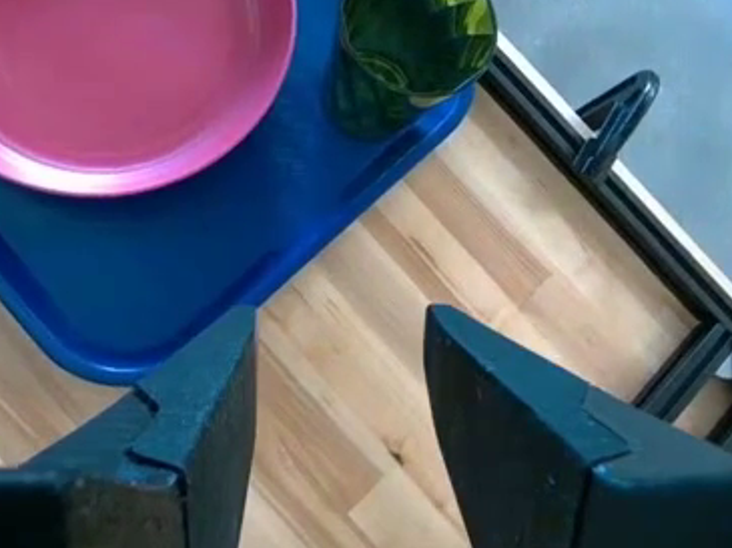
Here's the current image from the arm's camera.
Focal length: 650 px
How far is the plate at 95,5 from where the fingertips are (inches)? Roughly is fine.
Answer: Around 16 inches, I'd say.
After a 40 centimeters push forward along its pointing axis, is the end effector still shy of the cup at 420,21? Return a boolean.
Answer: false
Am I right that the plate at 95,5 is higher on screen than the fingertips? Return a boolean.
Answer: True.
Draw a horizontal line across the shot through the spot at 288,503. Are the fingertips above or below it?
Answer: The fingertips appear above the spot at 288,503 in the shot.
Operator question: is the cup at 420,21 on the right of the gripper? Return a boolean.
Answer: true
